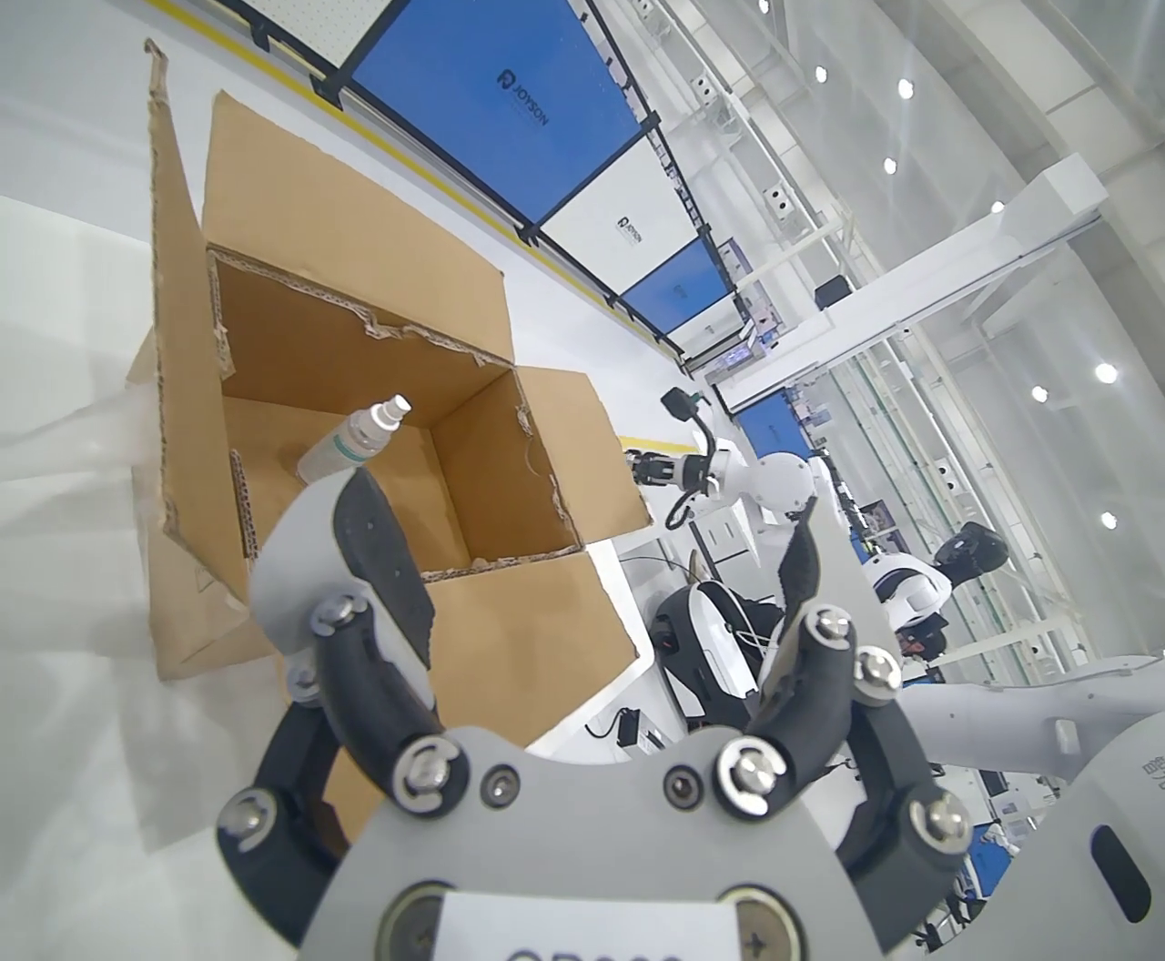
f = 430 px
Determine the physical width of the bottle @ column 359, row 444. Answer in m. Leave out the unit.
0.039
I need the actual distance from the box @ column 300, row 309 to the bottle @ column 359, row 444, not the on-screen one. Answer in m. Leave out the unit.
0.111
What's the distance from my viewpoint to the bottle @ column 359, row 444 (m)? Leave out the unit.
0.366
